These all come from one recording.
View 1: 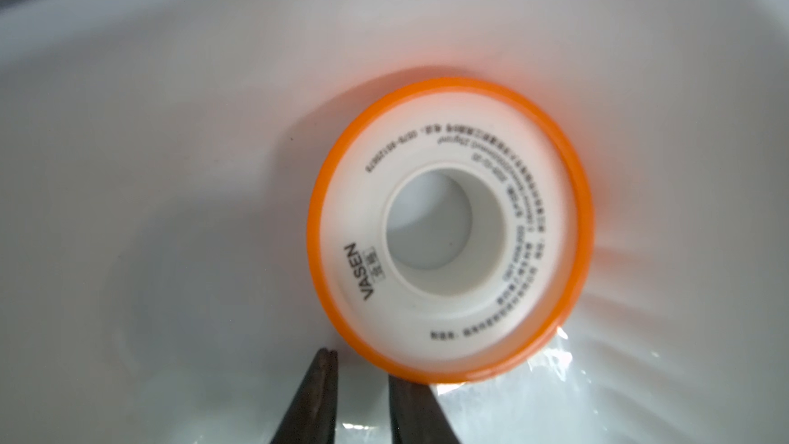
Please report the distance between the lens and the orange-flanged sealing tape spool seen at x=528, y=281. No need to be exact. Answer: approx. 3 inches
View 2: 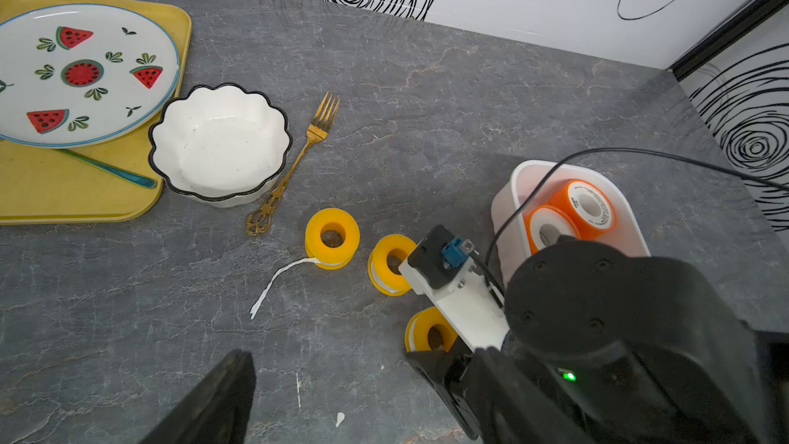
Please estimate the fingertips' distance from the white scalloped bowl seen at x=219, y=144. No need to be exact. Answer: approx. 13 inches
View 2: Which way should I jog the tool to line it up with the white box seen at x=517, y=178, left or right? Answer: right
